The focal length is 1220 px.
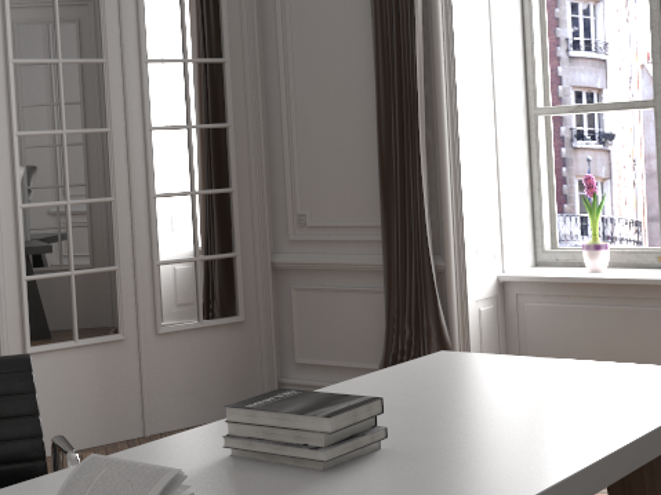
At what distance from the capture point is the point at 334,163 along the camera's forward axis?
20.3 ft

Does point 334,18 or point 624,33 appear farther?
point 624,33

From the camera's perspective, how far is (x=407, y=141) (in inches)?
229

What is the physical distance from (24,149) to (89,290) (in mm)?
740

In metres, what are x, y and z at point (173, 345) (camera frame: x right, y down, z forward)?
(-0.78, 0.49, 6.06)

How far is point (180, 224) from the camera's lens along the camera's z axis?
607 cm

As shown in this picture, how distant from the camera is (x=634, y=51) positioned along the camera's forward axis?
28.7 ft

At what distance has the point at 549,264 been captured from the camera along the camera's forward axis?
6.30 metres

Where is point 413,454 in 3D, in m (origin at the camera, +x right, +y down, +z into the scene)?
(0.16, 0.41, 2.44)

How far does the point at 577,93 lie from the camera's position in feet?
29.3

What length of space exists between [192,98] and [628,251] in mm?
2277

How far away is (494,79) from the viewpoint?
236 inches

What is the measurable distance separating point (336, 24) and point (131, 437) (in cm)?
228

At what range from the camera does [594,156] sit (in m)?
8.95

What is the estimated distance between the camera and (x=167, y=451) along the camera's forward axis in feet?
8.37

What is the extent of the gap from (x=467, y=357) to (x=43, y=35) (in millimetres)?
3004

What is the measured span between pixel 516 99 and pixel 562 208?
3.01 metres

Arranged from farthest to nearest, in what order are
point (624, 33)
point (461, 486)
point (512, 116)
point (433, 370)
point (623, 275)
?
point (624, 33) > point (512, 116) > point (623, 275) > point (433, 370) > point (461, 486)

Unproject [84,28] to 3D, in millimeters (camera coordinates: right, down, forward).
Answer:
(-1167, -1042, 5703)

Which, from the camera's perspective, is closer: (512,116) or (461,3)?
(461,3)

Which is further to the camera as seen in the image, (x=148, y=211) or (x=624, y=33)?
(x=624, y=33)

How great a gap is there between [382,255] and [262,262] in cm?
74

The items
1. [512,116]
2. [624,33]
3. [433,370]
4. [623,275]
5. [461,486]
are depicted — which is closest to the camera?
[461,486]
